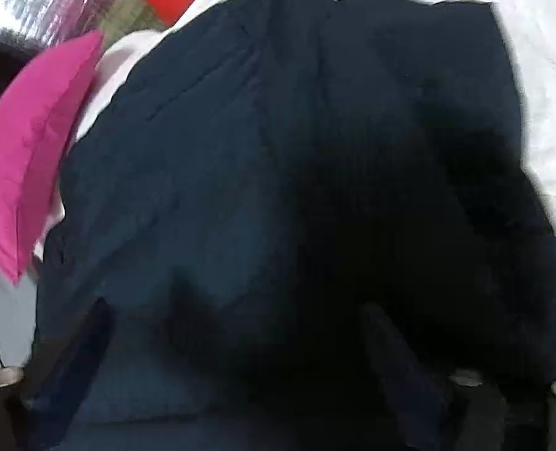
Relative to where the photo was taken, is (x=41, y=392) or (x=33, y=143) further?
(x=33, y=143)

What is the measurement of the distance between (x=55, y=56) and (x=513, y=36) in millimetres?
535

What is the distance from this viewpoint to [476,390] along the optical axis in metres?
0.073

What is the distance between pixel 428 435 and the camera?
6.9 cm

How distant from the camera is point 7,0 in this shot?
0.605 metres

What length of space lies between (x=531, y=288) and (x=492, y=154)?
0.047 meters

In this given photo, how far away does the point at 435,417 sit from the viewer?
0.069 m

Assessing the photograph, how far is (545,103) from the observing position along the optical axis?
119 mm

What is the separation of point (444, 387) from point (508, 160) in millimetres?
80

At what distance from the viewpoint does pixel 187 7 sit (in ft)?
1.634

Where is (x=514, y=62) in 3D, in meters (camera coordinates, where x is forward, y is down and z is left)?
(0.131, -0.067, -0.107)

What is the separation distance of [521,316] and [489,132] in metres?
0.063

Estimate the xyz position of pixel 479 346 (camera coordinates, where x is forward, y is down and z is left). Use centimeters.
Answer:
(9.6, 3.6, -6.0)

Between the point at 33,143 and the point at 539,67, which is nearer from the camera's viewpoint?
the point at 539,67

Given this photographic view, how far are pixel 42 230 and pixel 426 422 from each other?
0.588 meters

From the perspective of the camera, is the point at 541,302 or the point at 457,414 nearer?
the point at 457,414

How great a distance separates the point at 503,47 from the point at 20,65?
1.063 m

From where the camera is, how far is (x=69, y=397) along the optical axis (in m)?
0.073

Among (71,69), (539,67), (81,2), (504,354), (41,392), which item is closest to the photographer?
(41,392)

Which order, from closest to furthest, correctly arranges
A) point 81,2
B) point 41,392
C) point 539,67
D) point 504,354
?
point 41,392, point 504,354, point 539,67, point 81,2

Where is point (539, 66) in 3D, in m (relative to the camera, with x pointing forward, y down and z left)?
(0.123, -0.063, -0.114)

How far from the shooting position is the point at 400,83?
135 mm

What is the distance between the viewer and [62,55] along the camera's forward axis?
422mm
